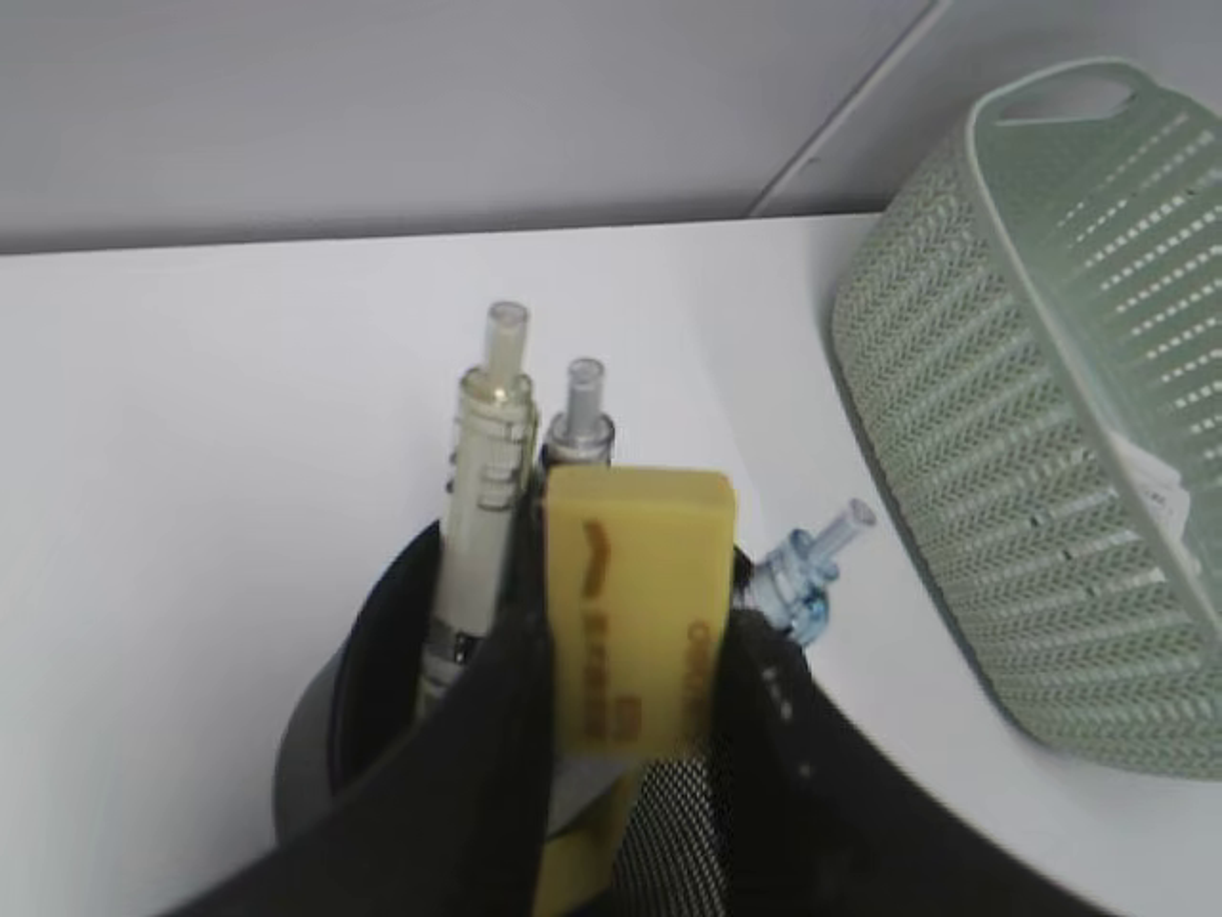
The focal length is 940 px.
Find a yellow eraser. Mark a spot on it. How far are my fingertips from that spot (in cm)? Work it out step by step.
Where the fingertips would meet: at (632, 701), depth ≈ 12.0 cm
Yellow eraser: at (638, 535), depth ≈ 10.5 cm
Ahead = object depth - fingertip depth = 10.5 - 12.0 = -1.5 cm
Right of the fingertips ≈ 0.0 cm
Down from the fingertips ≈ -2.3 cm
Total distance = √(ahead² + right² + down²) = √((-1.5)² + 0.0² + (-2.3)²) = 2.7 cm
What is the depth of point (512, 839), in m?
0.084
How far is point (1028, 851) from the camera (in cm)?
28.0
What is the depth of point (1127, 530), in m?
0.235
